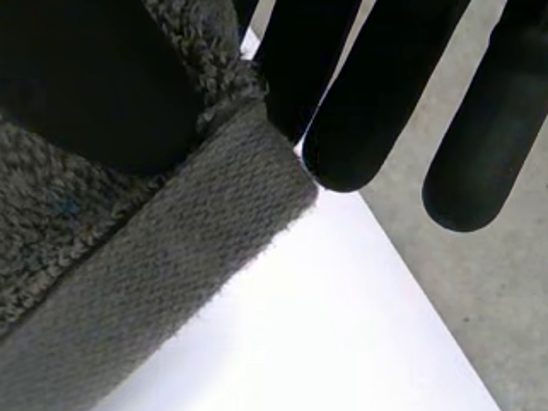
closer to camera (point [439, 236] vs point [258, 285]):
Point [258, 285].
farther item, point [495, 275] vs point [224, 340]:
Point [495, 275].
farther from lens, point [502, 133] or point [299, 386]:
Point [299, 386].
